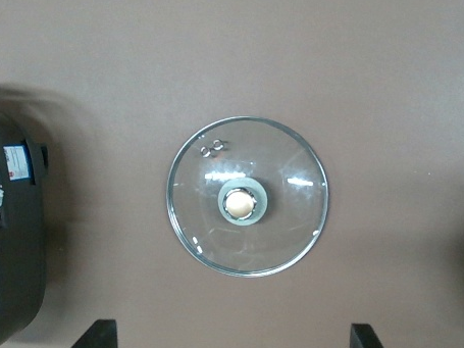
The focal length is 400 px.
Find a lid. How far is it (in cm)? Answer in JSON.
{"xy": [246, 196], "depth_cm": 53.5}
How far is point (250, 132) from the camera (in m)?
0.576
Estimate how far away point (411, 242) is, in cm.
58.0
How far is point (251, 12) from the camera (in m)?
0.556
